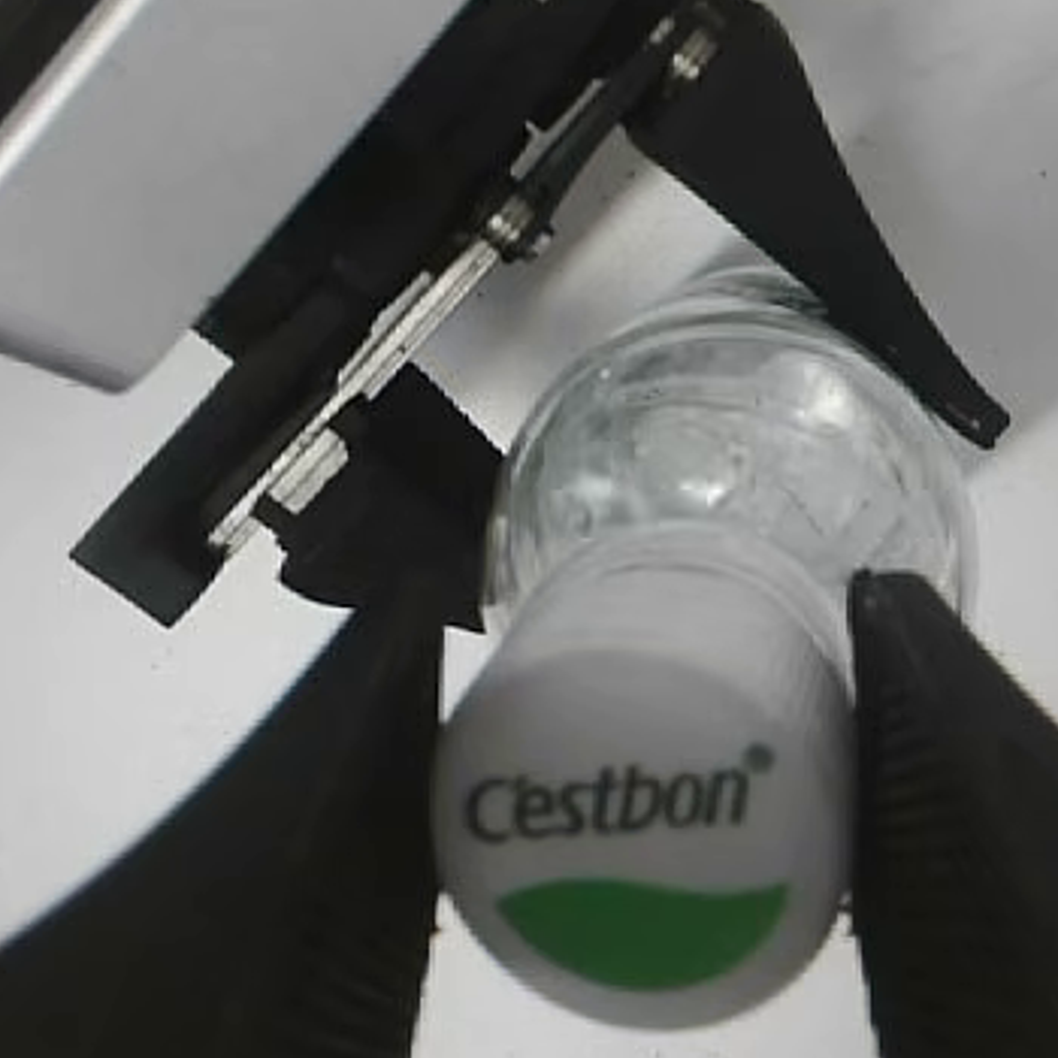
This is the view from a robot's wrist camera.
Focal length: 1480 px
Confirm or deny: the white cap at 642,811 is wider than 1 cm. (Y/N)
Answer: Y
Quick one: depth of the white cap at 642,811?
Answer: 10.2 cm
